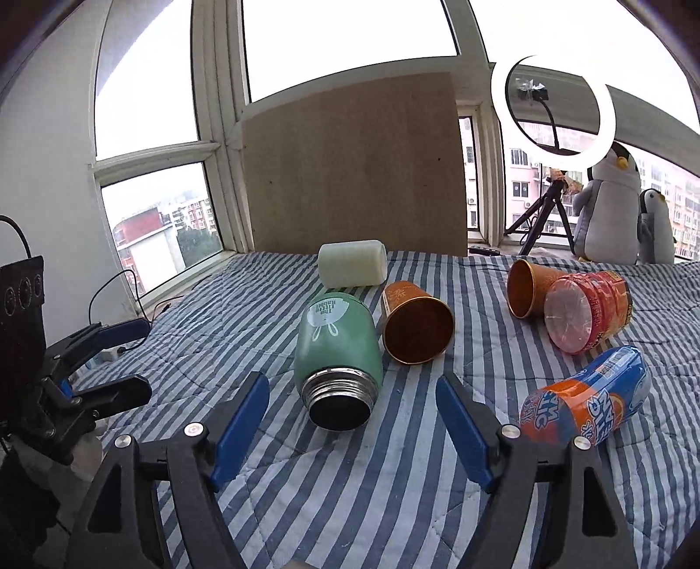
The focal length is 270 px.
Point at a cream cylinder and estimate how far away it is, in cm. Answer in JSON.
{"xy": [352, 263], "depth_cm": 40.2}
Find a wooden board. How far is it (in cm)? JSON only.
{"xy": [355, 166], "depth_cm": 53.8}
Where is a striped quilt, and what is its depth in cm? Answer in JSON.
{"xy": [394, 482], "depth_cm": 15.8}
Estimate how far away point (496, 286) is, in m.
0.378
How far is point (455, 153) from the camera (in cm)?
45.0
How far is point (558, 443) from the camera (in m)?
0.114
